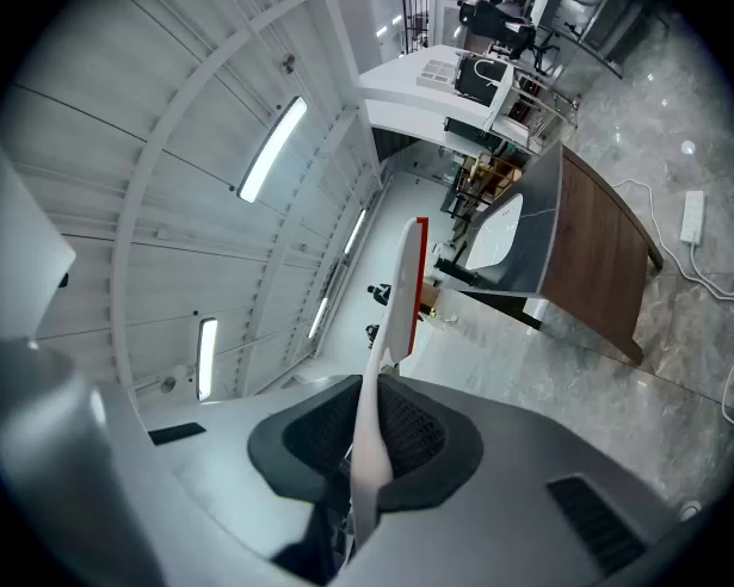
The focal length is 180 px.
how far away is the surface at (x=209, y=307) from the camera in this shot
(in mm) 1822mm, roughly.
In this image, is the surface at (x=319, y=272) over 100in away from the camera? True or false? true
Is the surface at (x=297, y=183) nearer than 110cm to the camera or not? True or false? false
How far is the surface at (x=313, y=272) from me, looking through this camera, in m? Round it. It's about 4.16m away.
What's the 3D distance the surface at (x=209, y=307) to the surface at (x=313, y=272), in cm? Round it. Somewhere around 252cm.
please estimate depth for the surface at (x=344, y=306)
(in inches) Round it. Estimated at 216in.
